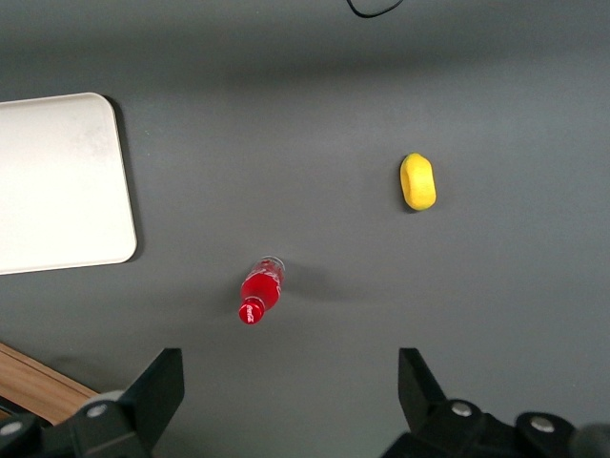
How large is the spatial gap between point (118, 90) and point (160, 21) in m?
0.122

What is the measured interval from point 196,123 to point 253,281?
0.886ft

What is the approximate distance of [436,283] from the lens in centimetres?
60.8

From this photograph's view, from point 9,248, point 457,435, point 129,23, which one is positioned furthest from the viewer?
point 9,248

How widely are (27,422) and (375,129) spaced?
550 millimetres

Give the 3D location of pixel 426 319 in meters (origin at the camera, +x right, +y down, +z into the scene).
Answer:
(0.197, 0.151, 0.617)

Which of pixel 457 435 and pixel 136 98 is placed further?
pixel 136 98

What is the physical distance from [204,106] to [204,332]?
0.372 meters

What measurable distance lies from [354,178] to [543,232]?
323mm

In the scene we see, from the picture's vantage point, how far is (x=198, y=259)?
1.988ft

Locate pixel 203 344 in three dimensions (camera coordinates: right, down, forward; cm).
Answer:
(-18.2, 19.8, 62.8)

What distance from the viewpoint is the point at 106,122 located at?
1.880 ft

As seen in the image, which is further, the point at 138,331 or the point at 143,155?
the point at 138,331

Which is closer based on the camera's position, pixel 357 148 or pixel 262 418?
pixel 357 148

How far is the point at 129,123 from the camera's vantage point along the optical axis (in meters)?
0.574

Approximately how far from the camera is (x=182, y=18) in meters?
0.551

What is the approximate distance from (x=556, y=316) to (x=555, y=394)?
144mm

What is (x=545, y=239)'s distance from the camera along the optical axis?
59.6cm

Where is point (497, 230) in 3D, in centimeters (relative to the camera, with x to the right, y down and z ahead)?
(30.5, 0.2, 59.4)

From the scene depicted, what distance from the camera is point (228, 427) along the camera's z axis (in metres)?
0.651

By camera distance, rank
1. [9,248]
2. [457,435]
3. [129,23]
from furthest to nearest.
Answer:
[9,248] > [129,23] > [457,435]

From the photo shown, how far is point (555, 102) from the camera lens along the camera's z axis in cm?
56.5

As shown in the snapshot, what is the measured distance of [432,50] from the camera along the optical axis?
0.555m
